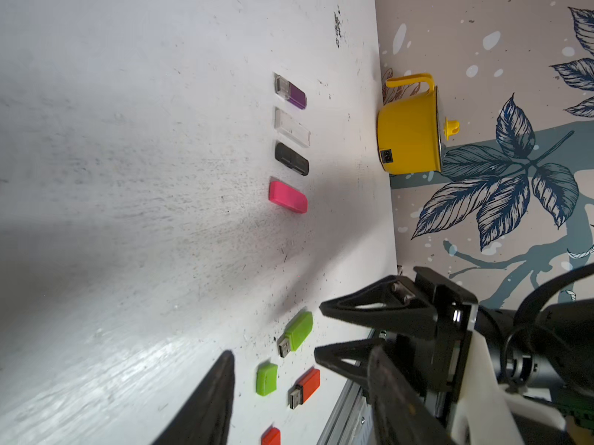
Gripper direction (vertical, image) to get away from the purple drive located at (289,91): down.
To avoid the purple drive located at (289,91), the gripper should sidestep right.
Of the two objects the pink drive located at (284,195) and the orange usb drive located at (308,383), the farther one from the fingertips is the orange usb drive.
